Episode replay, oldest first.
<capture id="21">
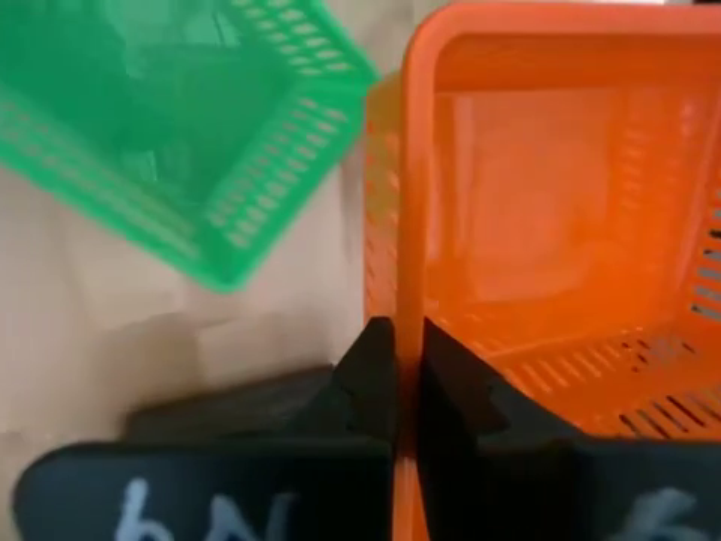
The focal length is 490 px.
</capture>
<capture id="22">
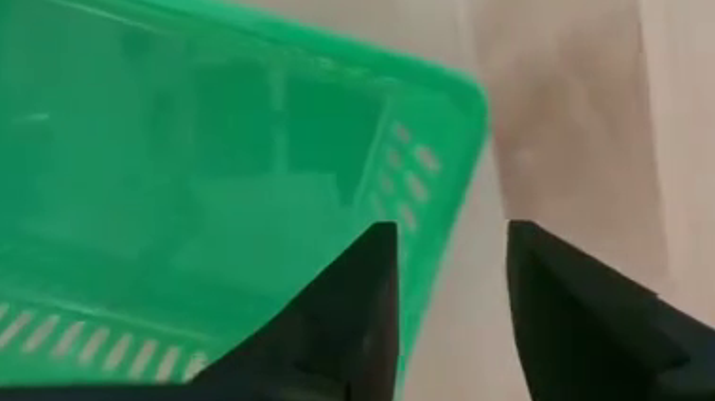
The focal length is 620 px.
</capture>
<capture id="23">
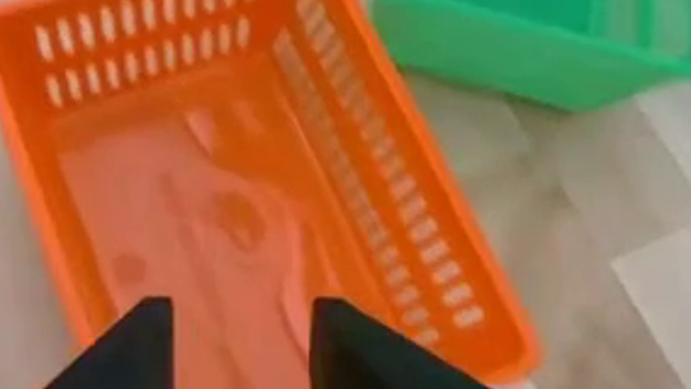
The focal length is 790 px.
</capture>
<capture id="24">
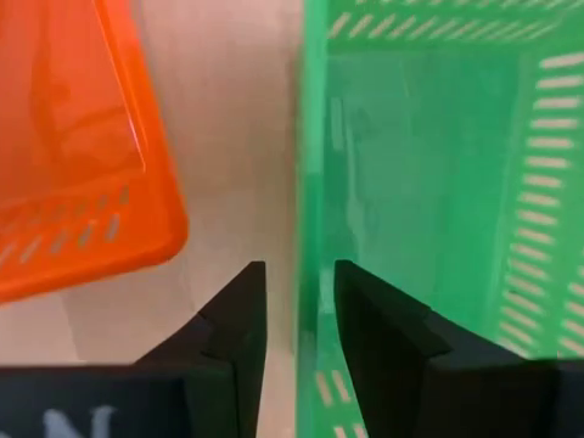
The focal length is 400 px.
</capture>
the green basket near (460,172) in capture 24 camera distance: 0.17 m
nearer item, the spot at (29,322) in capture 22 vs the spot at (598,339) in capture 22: The spot at (598,339) in capture 22
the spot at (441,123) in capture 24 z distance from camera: 0.16 m
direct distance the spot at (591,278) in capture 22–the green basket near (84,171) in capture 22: 0.15 m
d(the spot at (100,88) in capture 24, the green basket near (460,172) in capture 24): 0.14 m
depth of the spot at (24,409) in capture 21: 0.26 m
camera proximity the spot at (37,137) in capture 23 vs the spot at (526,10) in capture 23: The spot at (37,137) in capture 23
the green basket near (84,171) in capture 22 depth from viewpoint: 0.18 m
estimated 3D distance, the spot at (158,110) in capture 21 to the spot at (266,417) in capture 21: 0.19 m
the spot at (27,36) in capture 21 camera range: 0.20 m
